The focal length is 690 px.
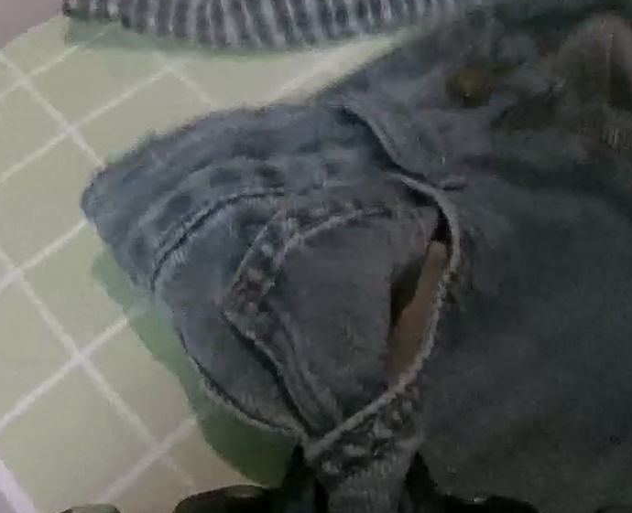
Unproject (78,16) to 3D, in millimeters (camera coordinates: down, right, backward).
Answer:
(-103, -103, -263)

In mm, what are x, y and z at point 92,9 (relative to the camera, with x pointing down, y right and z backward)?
(-105, -96, -261)

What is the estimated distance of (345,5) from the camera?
277 millimetres

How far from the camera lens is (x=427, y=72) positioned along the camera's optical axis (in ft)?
0.746

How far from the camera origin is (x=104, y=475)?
0.598ft

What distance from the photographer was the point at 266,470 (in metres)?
0.186

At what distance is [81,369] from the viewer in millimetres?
197

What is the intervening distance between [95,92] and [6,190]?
54 millimetres

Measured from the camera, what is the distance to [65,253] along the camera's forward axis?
216mm

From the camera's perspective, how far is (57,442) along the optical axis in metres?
0.186

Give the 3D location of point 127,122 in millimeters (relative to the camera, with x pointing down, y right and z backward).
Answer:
(-51, -72, -245)

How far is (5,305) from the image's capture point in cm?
20.5

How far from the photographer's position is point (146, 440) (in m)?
0.189
